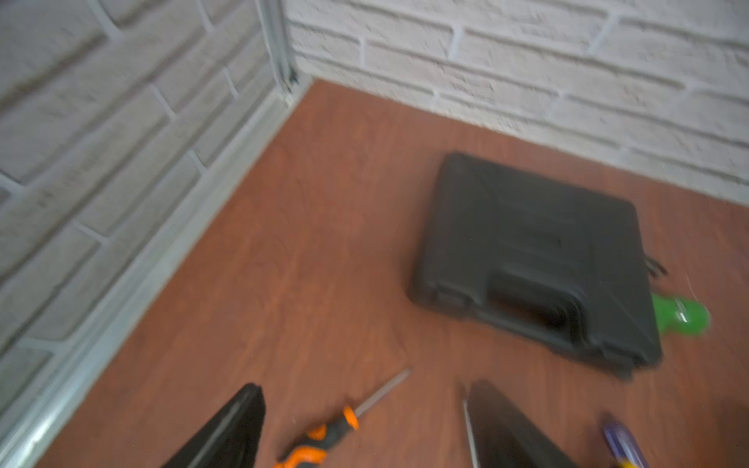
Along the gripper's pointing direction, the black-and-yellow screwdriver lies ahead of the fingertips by 2.7 inches.
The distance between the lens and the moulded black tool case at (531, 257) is 10.7 inches.
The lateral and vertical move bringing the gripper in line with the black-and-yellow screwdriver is 1.9 inches left and 6.5 inches down.
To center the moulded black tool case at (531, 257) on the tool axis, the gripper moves 6.7 inches right and 1.9 inches down.
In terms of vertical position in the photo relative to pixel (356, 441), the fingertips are further up.
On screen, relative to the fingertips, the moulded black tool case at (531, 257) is higher.
